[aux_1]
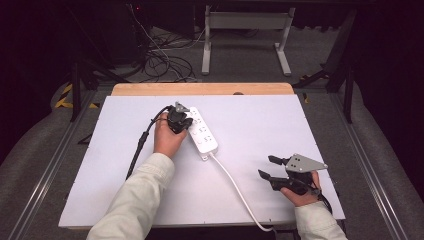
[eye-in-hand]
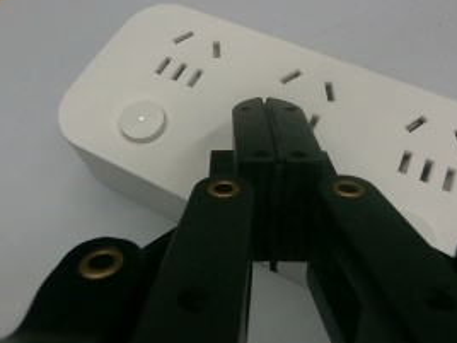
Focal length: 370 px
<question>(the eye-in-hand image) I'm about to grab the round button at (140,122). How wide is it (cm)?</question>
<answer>1.4 centimetres.</answer>
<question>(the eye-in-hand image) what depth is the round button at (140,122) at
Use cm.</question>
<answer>11.8 centimetres.</answer>
